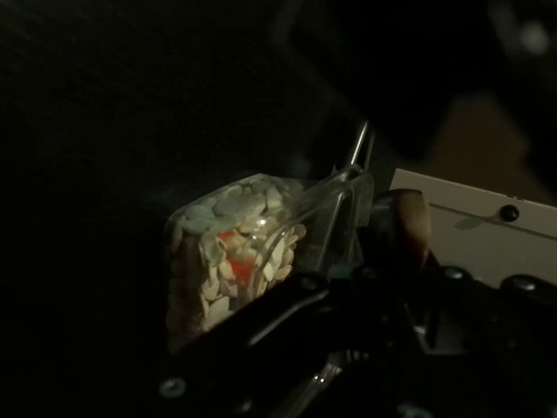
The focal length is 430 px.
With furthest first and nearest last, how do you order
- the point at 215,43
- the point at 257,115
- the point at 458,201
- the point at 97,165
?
the point at 458,201, the point at 257,115, the point at 215,43, the point at 97,165

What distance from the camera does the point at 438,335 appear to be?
12.4cm

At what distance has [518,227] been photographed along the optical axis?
169.6cm

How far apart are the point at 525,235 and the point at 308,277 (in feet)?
6.093

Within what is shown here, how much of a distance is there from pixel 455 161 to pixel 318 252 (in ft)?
5.803

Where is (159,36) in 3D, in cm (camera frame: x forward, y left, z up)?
(18.2, 5.0, 7.2)

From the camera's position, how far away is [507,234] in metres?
1.713

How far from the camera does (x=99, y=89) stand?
0.542 feet

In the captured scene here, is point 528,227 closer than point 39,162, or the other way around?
point 39,162

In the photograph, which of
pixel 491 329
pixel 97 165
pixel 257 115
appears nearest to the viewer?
pixel 491 329

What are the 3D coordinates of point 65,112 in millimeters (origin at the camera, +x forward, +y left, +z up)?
(157, 75, 34)

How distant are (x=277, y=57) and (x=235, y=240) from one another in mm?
119

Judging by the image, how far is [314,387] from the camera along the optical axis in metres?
0.122

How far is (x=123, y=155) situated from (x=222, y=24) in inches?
3.28

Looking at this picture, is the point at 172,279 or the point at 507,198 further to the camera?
the point at 507,198

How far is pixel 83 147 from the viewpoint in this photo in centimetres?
16.7

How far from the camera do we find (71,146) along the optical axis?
0.535ft

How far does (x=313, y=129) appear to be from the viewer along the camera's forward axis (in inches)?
13.21

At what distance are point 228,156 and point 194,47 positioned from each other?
66 millimetres

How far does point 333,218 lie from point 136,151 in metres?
0.150

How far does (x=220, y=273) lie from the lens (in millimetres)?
215

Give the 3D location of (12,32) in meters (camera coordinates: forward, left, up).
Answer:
(0.135, 0.080, 0.053)

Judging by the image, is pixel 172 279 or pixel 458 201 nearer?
pixel 172 279
